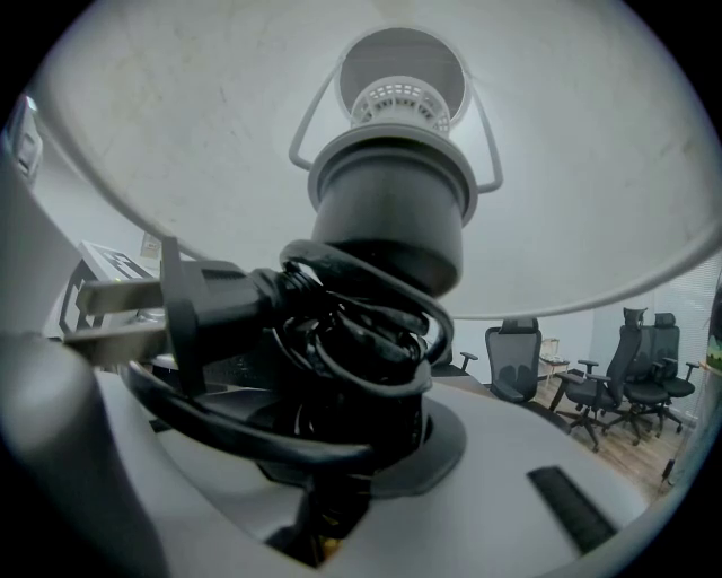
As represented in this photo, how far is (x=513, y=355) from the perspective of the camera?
3.143ft

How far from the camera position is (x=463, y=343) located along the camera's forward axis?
1858mm

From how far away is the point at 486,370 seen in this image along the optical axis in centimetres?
176.7

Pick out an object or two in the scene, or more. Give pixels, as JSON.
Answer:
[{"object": "plug", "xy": [197, 305]}]

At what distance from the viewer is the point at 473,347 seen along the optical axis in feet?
6.01
